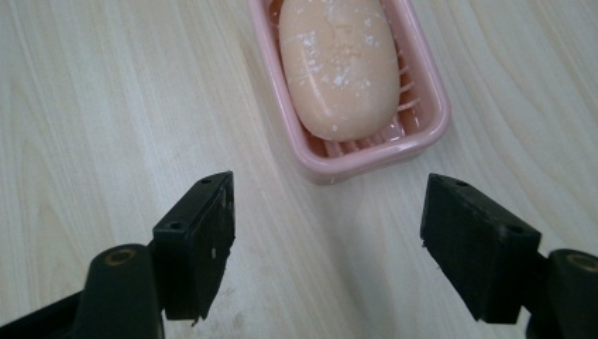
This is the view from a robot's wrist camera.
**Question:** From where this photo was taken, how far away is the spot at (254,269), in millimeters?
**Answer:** 179mm.

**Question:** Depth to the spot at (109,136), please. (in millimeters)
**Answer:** 195mm.

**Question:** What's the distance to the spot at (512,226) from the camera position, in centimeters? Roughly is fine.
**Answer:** 6cm.

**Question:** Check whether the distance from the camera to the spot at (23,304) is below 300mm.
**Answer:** Yes.

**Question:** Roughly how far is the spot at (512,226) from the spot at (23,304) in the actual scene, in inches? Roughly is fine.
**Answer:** 10in.

